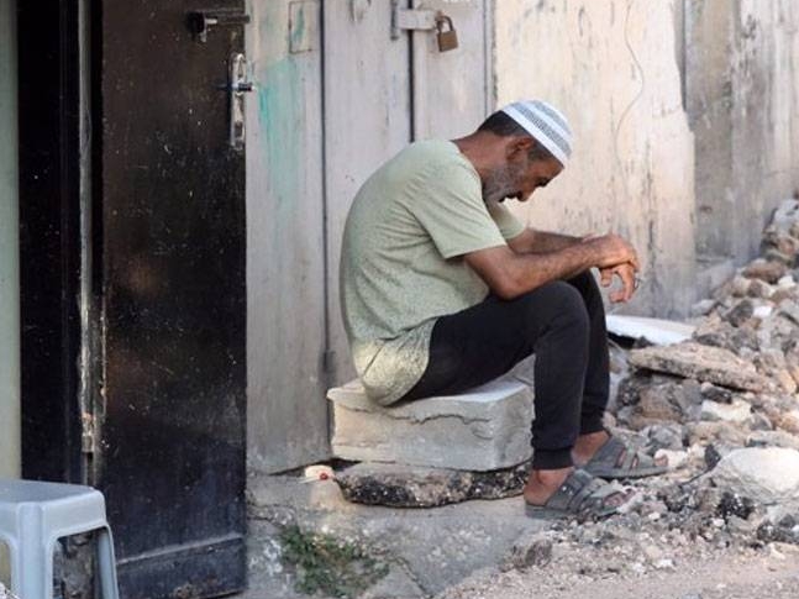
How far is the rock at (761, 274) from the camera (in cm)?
1191.4
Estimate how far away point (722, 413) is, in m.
8.58
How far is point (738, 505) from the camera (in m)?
6.77
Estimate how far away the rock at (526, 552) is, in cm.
664.8
